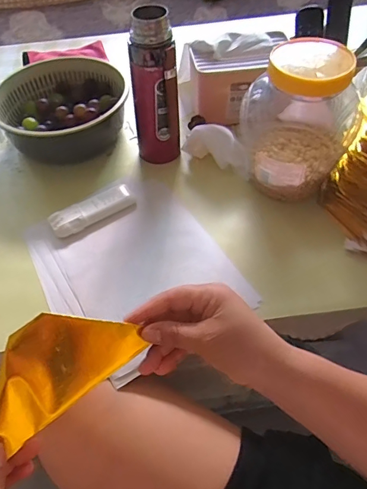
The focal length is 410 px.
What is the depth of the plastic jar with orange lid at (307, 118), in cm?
55.7
